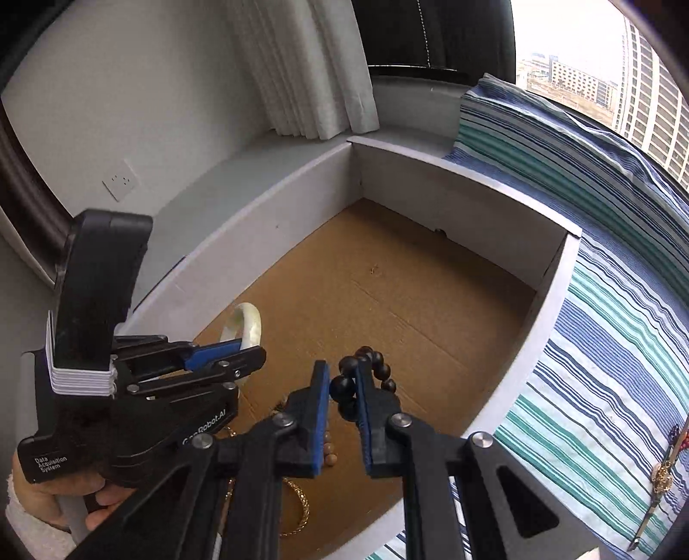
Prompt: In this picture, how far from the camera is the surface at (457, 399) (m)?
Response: That's 0.21 metres.

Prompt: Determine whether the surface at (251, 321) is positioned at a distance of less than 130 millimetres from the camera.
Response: Nope

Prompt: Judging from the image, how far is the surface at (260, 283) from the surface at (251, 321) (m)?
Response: Roughly 0.15 metres.

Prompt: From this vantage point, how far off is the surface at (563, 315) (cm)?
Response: About 22 centimetres from the camera.

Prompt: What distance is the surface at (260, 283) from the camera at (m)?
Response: Roughly 0.34 metres from the viewpoint.

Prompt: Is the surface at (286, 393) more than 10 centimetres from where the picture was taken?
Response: Yep

